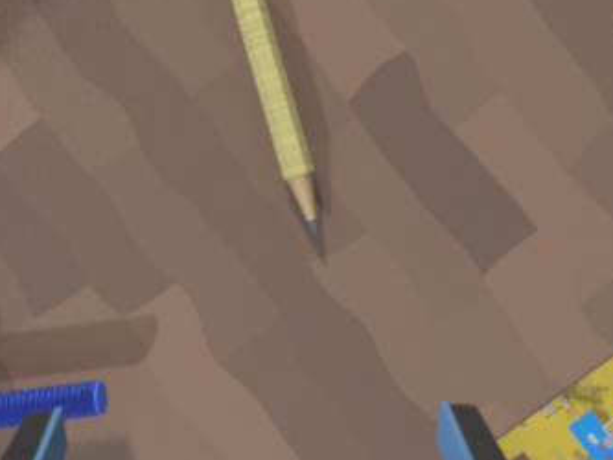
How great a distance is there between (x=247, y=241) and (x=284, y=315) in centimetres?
2.9

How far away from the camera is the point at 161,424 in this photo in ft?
0.747

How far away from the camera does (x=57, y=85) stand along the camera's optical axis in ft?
0.726

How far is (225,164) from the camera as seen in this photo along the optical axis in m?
0.225

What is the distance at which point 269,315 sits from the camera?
227 mm

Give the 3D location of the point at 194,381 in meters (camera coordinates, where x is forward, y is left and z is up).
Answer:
(0.227, 0.040, -0.054)

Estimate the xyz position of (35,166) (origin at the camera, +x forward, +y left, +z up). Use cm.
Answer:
(22.2, 9.7, 2.3)

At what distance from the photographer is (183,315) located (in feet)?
0.742

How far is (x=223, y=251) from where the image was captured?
0.226 metres

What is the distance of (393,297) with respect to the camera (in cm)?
22.8

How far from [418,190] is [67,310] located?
13.2 cm

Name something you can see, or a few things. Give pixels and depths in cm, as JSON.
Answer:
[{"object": "pencil", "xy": [271, 78], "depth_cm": 21.4}]

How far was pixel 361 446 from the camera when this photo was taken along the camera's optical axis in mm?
230
